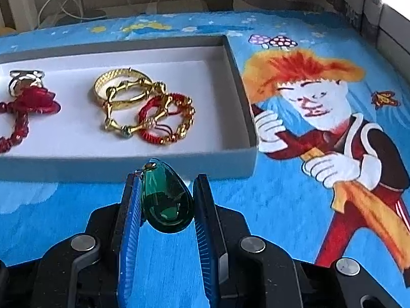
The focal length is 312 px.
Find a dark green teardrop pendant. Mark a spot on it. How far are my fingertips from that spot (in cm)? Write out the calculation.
Where the fingertips would meet: at (167, 195), depth ≈ 12.9 cm
Dark green teardrop pendant: at (167, 198), depth ≈ 12.5 cm
Ahead = object depth − fingertip depth = 12.5 − 12.9 = -0.4 cm
Right of the fingertips ≈ 0.0 cm
Down from the fingertips ≈ 0.0 cm
Total distance = √(ahead² + right² + down²) = √((-0.4)² + 0.0² + 0.0²) = 0.4 cm
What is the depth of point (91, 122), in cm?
28.0
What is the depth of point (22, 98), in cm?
28.6
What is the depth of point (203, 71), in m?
0.33
